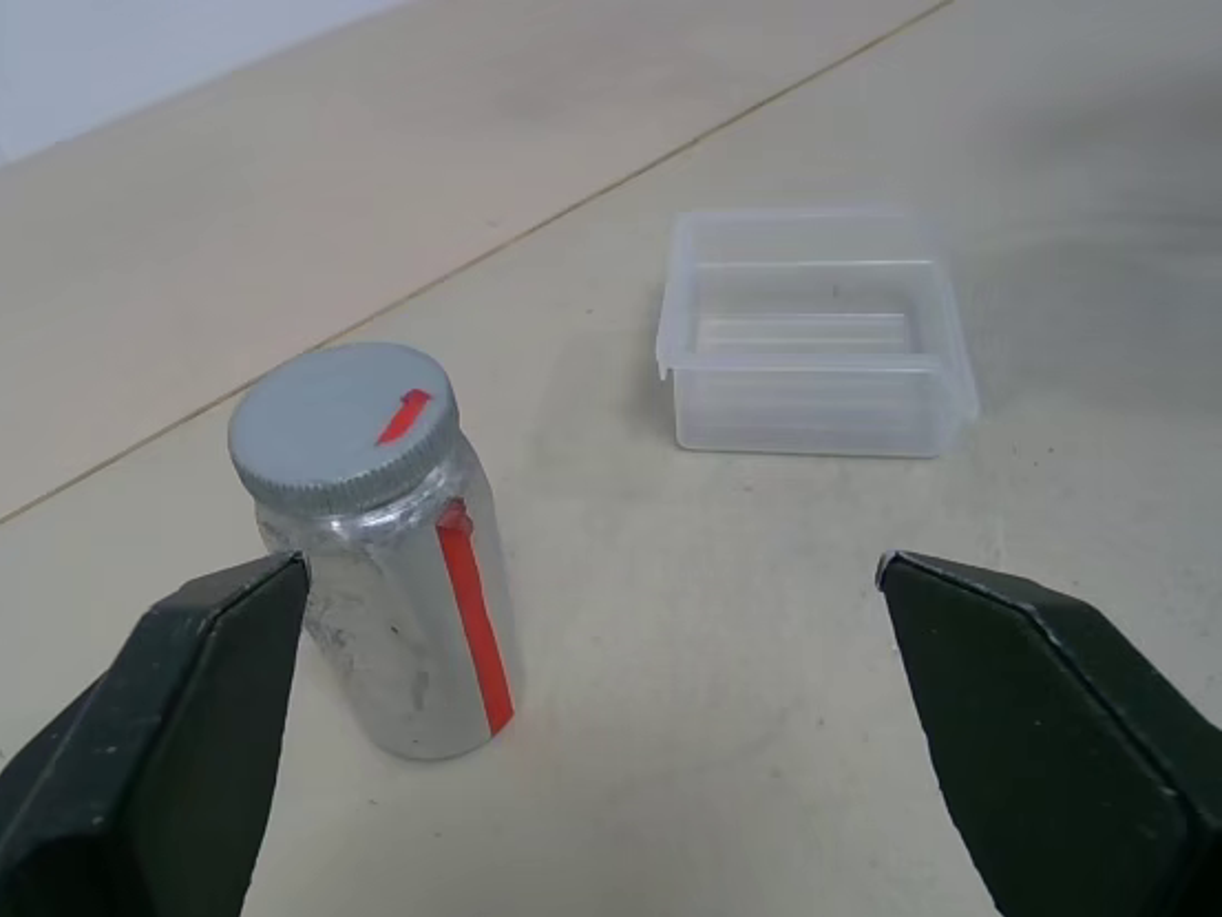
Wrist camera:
Operator: To slip past the lid without contact, should the gripper travel along the right or left part of the frame?
(A) right
(B) left
Robot: A
Operator: Suppose the image is cut in two down the middle and only the left piece is saved. Is the jar in the saved piece?
(A) no
(B) yes
Robot: B
